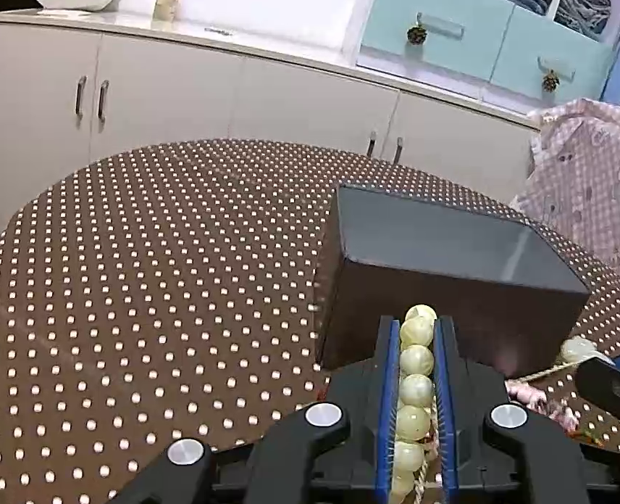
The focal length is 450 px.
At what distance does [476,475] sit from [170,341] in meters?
0.187

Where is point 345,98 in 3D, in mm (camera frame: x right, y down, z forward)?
(75, -354, 999)

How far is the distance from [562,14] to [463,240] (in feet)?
3.896

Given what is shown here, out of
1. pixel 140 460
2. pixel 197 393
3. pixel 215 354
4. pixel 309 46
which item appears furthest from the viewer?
pixel 309 46

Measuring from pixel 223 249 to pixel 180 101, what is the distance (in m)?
0.807

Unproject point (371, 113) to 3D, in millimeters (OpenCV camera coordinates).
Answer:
(140, -327, 1017)

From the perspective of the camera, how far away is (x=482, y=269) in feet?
0.691

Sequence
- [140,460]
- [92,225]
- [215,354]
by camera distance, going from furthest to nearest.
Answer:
[92,225], [215,354], [140,460]

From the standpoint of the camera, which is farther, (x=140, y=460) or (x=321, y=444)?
(x=140, y=460)

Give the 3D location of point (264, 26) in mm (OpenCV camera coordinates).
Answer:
(-177, -717, 1321)

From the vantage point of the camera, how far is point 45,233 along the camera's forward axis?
0.269m

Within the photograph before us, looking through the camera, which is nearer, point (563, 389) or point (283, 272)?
point (563, 389)

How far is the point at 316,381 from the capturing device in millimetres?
218

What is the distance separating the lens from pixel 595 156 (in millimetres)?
898

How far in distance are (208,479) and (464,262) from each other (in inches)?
7.07

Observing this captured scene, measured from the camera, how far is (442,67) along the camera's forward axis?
3.455 feet

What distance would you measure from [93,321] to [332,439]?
0.615 ft

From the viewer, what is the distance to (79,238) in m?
0.278

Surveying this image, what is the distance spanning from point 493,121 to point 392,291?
3.230 ft

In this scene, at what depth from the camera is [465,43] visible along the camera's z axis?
1.017m

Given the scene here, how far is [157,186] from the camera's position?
36.8cm

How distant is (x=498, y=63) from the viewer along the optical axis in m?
1.039
